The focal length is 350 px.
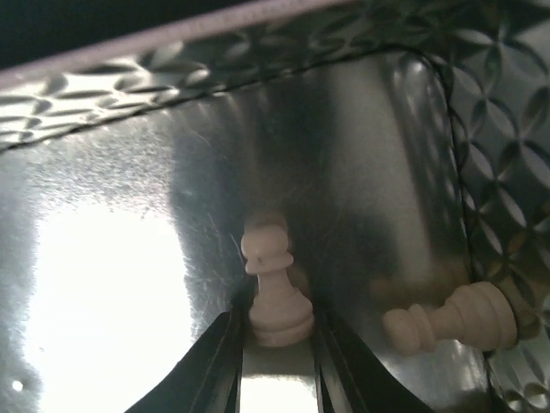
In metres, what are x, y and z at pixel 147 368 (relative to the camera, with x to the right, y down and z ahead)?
(-0.038, 0.048, 0.102)

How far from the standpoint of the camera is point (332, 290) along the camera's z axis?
0.095m

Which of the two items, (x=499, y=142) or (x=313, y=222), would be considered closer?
(x=499, y=142)

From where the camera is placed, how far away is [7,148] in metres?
0.090

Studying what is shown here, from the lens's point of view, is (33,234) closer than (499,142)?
No

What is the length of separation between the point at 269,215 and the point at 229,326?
29mm

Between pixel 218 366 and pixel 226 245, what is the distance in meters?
0.036

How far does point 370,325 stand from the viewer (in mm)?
96

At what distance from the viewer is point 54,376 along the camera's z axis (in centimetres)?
10.2

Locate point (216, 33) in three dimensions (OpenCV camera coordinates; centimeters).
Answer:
(-0.7, -2.1, 4.3)

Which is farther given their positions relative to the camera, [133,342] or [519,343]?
[133,342]

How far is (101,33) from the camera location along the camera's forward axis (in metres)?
0.088

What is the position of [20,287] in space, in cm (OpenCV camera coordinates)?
(-7.3, 2.3, 9.8)

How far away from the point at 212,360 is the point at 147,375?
51mm

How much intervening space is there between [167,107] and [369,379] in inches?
2.94

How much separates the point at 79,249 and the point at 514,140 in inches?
4.15

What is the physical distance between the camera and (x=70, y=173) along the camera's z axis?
0.091m

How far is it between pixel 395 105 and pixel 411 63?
10 millimetres

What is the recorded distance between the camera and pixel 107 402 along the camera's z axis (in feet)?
0.340

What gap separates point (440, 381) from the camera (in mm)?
99

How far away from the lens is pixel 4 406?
105 mm
